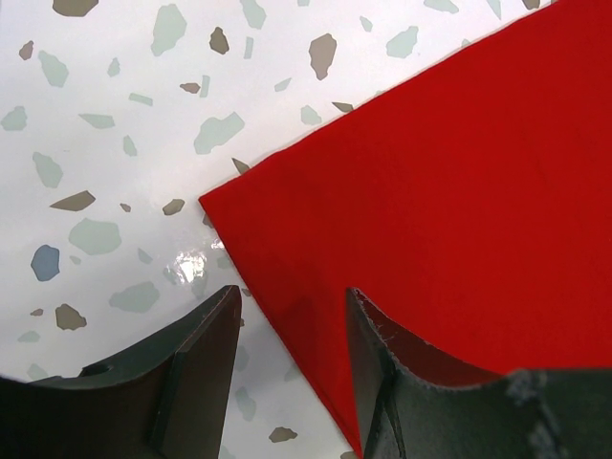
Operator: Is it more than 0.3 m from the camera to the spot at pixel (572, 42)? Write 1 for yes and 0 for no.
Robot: 0
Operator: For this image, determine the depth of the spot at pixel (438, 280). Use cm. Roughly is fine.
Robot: 19 cm
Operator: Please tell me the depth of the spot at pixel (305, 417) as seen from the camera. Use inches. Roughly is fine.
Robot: 7 in
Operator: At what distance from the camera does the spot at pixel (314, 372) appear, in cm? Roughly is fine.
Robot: 18 cm
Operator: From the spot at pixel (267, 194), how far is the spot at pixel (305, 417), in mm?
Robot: 108 mm
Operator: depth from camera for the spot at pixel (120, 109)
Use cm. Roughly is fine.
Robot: 17 cm
